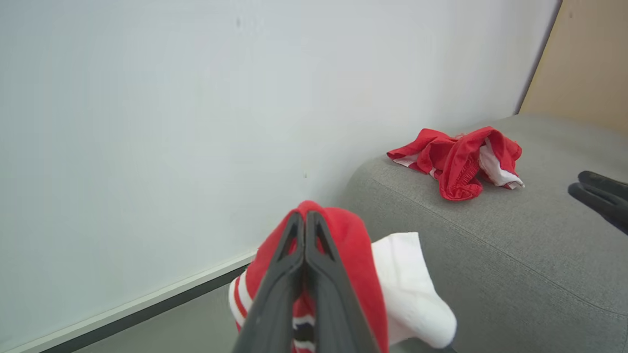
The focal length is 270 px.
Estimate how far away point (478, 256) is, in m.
0.429
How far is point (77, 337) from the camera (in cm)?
51.9
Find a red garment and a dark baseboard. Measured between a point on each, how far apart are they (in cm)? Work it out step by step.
Red garment: pixel (480, 152), depth ≈ 47.0 cm
Dark baseboard: pixel (151, 310), depth ≈ 60.0 cm
Gap across the image ≈ 74.1 cm
Depth gap = 60.0 - 47.0 = 13.0 cm
Distance = √(gap across the image² + depth gap²) = √(74.1² + 13.0²) = 75.2 cm
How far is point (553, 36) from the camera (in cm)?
104.7
